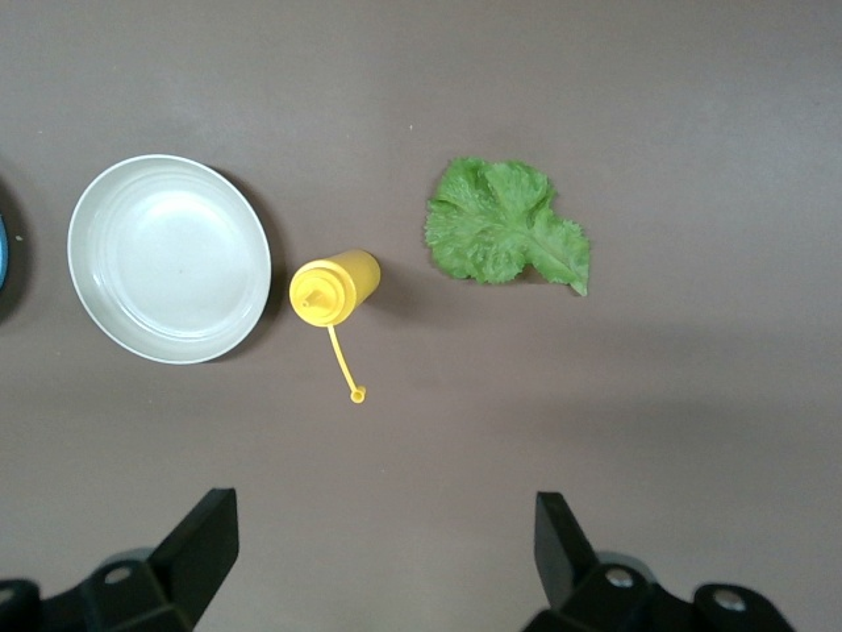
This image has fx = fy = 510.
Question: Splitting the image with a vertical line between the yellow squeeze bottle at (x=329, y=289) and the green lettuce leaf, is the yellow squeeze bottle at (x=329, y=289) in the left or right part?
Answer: left

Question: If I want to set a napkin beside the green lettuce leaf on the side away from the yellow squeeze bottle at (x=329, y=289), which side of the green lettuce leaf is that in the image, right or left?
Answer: right

